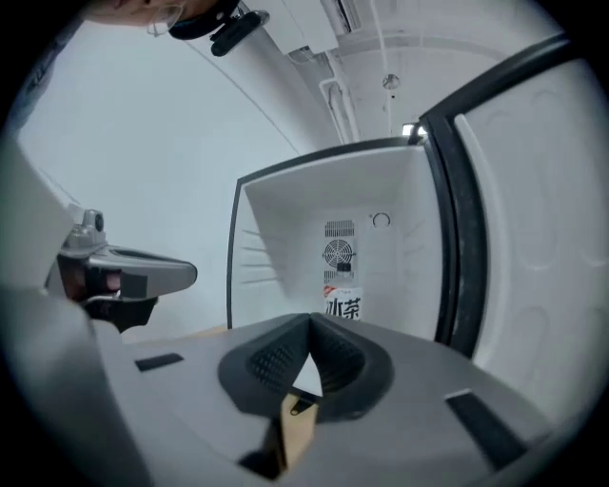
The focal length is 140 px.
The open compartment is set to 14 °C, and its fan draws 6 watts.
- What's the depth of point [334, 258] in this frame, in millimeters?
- 410mm
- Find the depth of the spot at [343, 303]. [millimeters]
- 254mm
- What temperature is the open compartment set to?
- It is set to 14 °C.
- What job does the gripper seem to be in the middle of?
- Reaching into a small fridge
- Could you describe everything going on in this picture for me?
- A wide fisheye view looks over a grey gripper with dark, ridged jaws toward an open, white-lined compartment with a round fan vent on its back wall. Inside is an item with a white label bearing large dark characters, and the open door stands to the right. Another gripper-like device is on the left, and part of a person wearing glasses and dark headgear shows at the top left.
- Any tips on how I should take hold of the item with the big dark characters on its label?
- Grip it gently around its sides and lift it clear of the walls before pulling it out.
